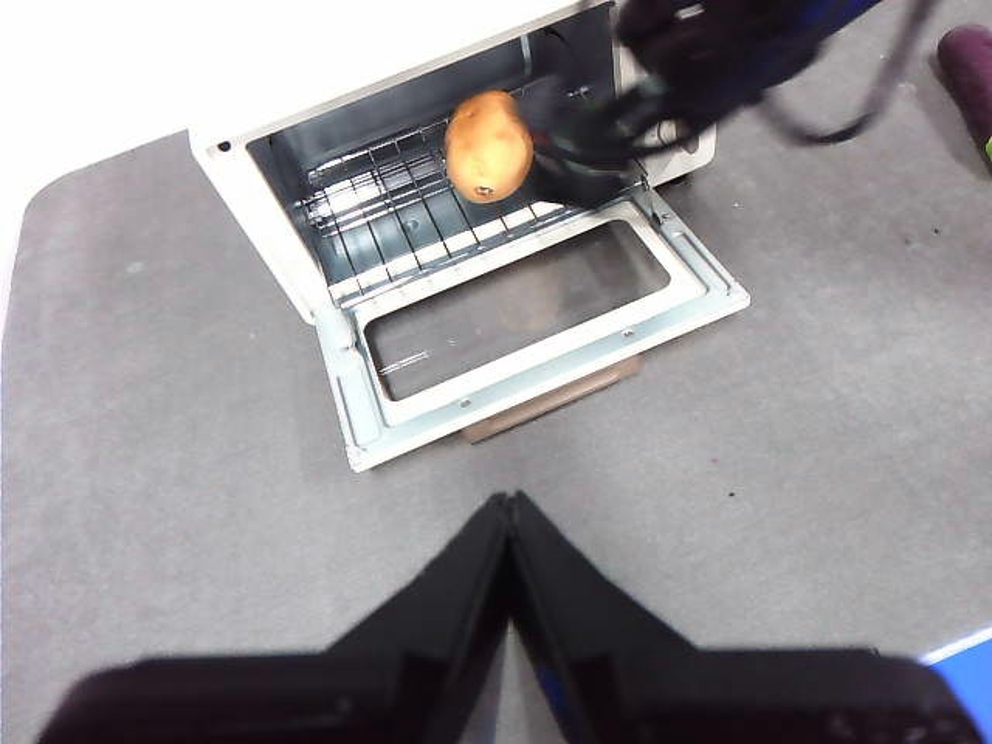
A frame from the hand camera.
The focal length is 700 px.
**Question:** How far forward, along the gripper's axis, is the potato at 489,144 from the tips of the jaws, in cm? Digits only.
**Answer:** 39.9

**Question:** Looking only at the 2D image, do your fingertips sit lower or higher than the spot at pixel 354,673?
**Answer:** higher

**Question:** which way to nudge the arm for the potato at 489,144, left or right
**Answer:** left

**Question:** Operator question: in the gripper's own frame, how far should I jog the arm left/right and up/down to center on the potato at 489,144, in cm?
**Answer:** left by 1.4, up by 4.9

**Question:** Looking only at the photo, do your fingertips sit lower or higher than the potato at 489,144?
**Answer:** lower

